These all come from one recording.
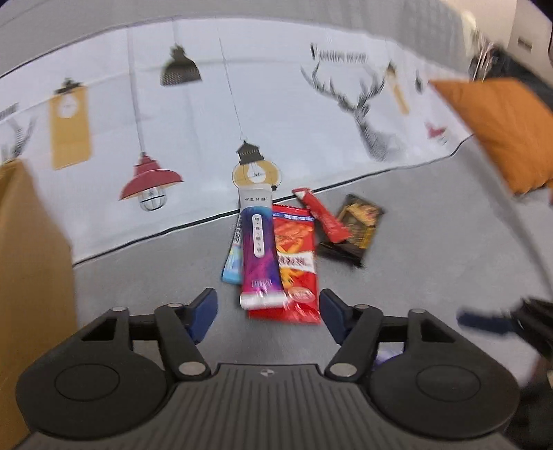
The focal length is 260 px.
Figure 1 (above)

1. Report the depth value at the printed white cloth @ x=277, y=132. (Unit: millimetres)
348 mm.
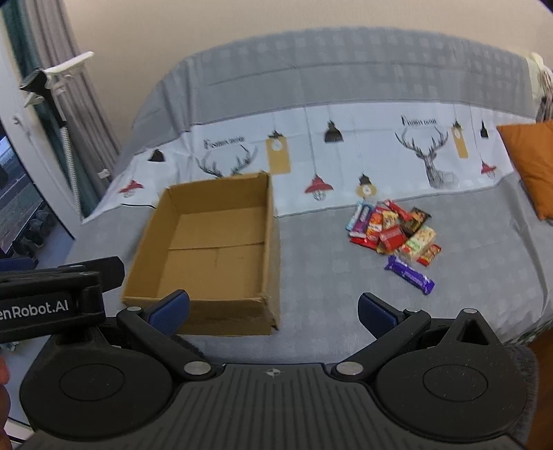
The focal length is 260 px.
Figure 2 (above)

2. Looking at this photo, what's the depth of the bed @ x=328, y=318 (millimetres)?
474 mm.
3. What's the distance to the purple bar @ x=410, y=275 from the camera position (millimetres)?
485 mm.
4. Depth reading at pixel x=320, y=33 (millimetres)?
611 mm.
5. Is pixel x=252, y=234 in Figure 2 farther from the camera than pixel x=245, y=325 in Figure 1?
Yes.
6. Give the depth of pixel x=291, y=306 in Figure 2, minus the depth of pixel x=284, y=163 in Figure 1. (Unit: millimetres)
168 mm.
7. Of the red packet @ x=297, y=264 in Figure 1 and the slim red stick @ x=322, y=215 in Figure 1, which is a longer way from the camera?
The slim red stick.
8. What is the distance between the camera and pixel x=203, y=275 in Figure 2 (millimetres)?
572 mm.
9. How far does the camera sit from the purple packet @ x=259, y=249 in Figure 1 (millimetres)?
243 mm.
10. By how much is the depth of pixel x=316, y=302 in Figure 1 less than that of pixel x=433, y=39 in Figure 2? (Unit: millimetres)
321 mm.
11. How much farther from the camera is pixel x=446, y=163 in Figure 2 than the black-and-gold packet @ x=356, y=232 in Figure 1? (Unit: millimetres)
381 mm.
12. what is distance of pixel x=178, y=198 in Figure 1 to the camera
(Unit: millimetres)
292 mm.
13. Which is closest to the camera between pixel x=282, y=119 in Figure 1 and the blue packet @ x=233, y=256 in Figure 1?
The blue packet @ x=233, y=256 in Figure 1.
